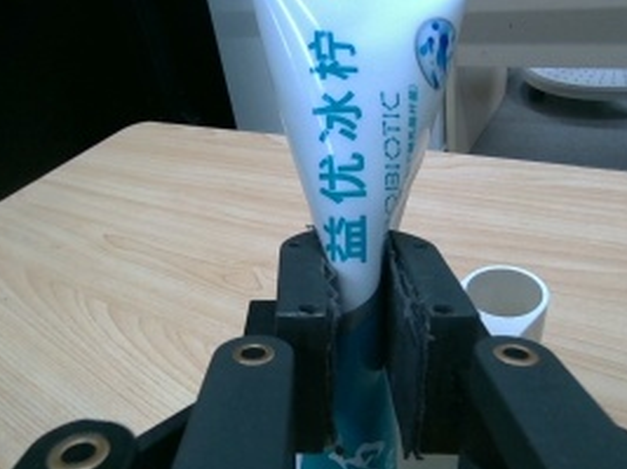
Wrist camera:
(1) Point to a tube.
Solution: x=365, y=111
